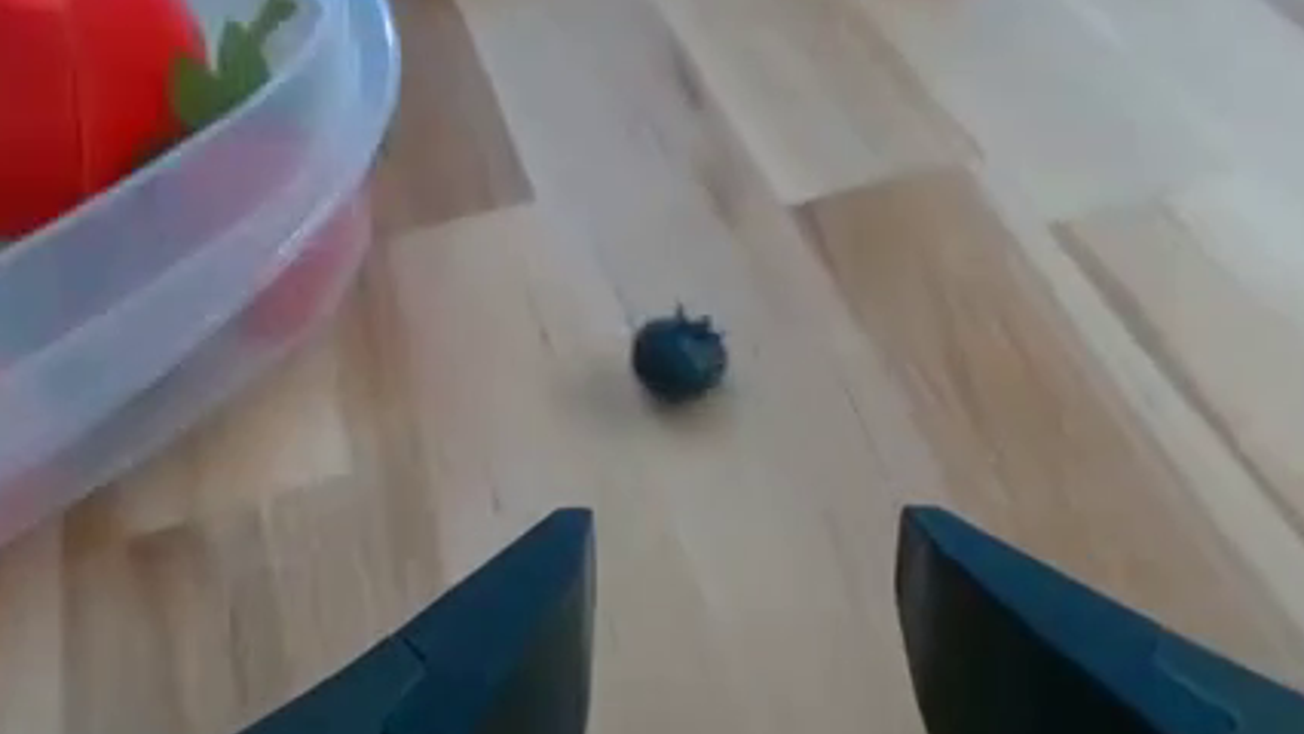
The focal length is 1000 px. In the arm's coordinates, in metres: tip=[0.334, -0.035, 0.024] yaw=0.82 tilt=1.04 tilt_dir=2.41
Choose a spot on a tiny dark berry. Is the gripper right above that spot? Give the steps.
Tiny dark berry: pixel (684, 359)
Going straight down, the gripper lands at: (752, 672)
Gap right in the image ≈ -0.009 m
Gap up in the image ≈ 0.049 m
Image right, in the arm's axes = (cos(yaw), sin(yaw)) = (cos(0.82), sin(0.82)) = (0.682, 0.731)
Image up, in the arm's axes = (-sin(yaw), cos(yaw)) = (-0.731, 0.682)
Move = gap right × image right + gap up × image up = -0.009 × (0.682, 0.731) + 0.049 × (-0.731, 0.682) = (-0.042, 0.027) m
Target = tip + move = (0.334, -0.035) + (-0.042, 0.027) = (0.292, -0.008) m
Distance to move = √((-0.042)² + 0.027²) = 0.050 m
Lined up (within 0.02 m)? 0.050 ≥ 0.02, so no
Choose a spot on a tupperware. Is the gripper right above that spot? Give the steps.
Tupperware: pixel (249, 163)
Going straight down, the gripper lands at: (752, 672)
Gap right in the image ≈ -0.067 m
Gap up in the image ≈ 0.053 m
Image right, in the arm's axes = (cos(yaw), sin(yaw)) = (cos(0.82), sin(0.82)) = (0.682, 0.731)
Image up, in the arm's axes = (-sin(yaw), cos(yaw)) = (-0.731, 0.682)
Move = gap right × image right + gap up × image up = -0.067 × (0.682, 0.731) + 0.053 × (-0.731, 0.682) = (-0.084, -0.013) m
Target = tip + move = (0.334, -0.035) + (-0.084, -0.013) = (0.250, -0.048) m
Distance to move = √((-0.084)² + (-0.013)²) = 0.085 m
Lined up (within 0.02 m)? 0.085 ≥ 0.02, so no
